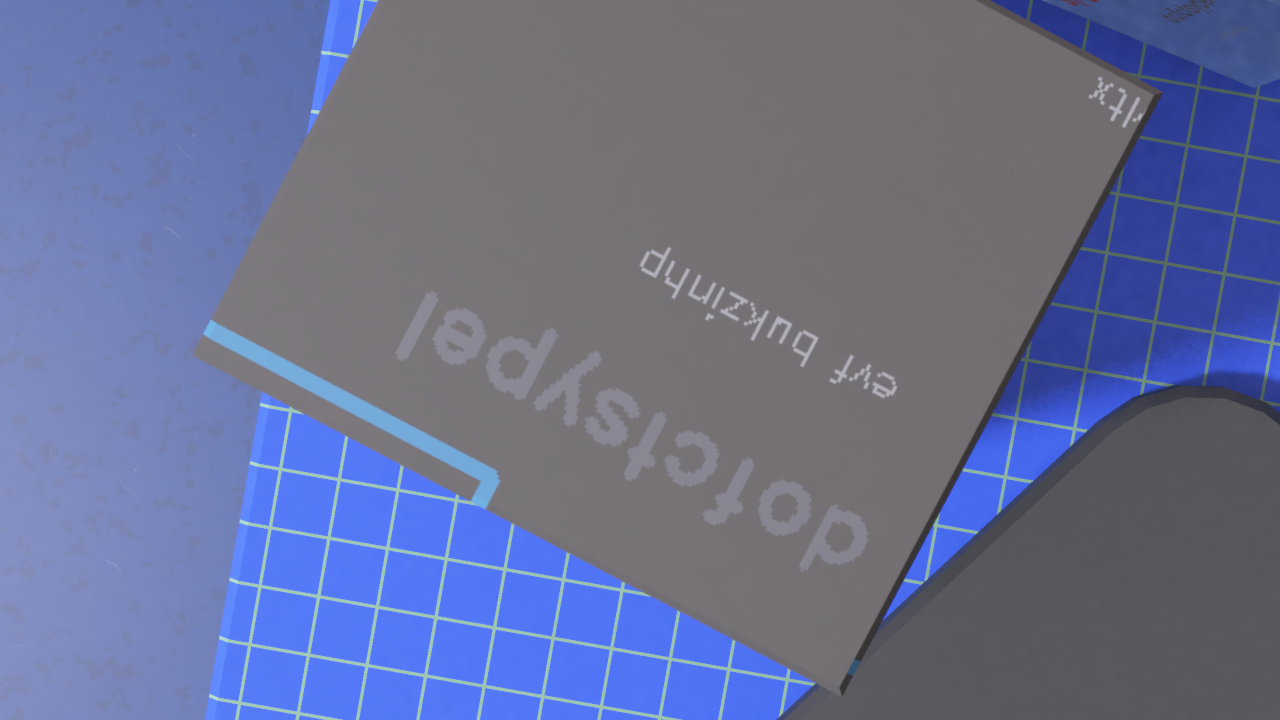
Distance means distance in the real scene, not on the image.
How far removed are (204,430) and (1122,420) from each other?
0.99 meters

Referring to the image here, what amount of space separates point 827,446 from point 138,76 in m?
1.19

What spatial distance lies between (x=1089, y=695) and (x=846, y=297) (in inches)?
9.13

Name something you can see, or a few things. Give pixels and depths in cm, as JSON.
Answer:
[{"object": "box", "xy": [686, 277], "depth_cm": 23.5}]

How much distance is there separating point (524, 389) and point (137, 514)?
3.882ft

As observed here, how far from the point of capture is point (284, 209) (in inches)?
9.23

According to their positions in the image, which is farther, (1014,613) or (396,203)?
(1014,613)

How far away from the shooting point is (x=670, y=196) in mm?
234

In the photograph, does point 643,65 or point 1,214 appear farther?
point 1,214

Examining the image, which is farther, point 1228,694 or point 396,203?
point 1228,694

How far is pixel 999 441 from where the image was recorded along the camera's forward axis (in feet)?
1.50

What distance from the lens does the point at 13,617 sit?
1.38 metres

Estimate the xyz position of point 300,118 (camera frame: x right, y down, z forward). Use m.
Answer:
(-0.192, -0.136, 1.377)

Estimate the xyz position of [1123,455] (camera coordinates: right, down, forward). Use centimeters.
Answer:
(8.9, 1.7, 44.6)

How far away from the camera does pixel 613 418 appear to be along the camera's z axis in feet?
0.77

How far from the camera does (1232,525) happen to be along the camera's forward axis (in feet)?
1.47

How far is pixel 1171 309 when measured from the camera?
0.46 meters

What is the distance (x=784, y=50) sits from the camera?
234 millimetres
